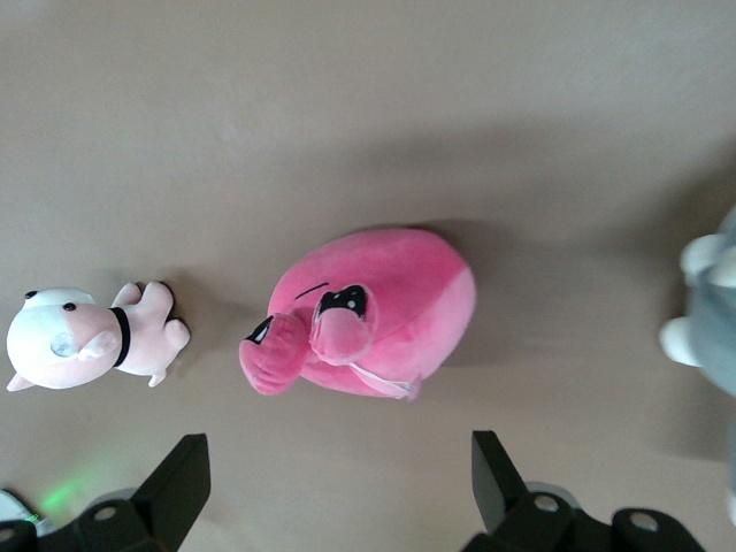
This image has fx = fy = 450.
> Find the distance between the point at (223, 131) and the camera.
about 18.6 inches
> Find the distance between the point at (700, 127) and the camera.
about 12.7 inches
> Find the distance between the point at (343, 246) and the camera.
about 14.7 inches
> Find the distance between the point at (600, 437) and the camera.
about 17.1 inches
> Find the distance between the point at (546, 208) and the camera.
about 15.0 inches
